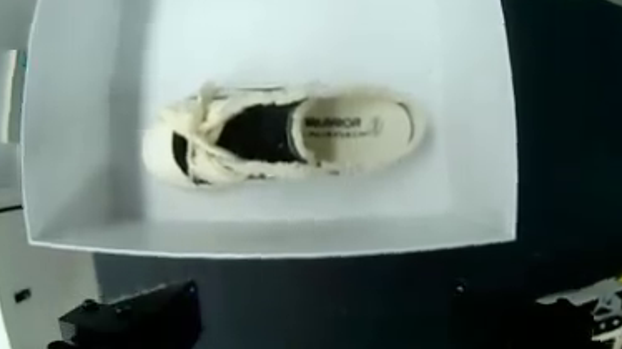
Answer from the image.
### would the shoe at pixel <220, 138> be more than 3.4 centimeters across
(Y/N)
Y

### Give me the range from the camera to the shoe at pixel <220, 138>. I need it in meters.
About 0.292 meters

